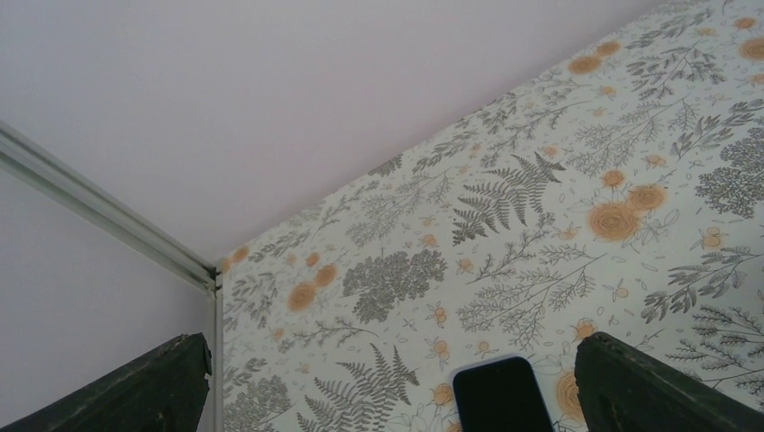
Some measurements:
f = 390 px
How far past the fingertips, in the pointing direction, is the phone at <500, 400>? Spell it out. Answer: Sixteen centimetres
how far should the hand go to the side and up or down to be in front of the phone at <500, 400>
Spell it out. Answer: Ten centimetres right / twenty-one centimetres down
